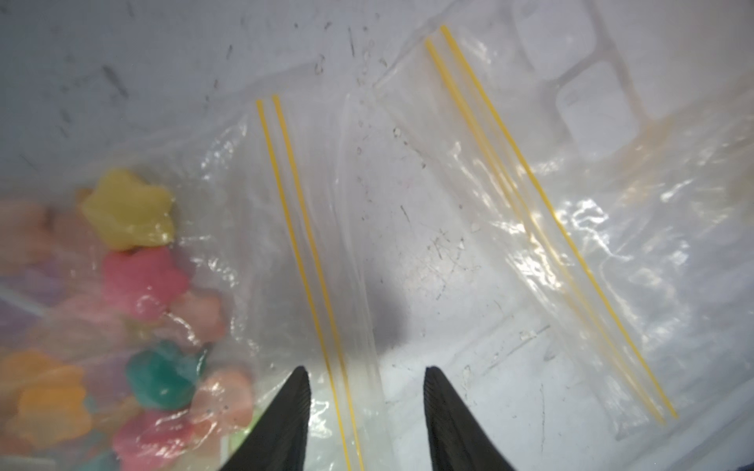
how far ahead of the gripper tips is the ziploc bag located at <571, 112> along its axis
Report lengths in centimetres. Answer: 3.8
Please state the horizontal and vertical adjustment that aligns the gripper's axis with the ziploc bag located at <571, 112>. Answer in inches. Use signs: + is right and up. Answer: (+2.8, +3.2)
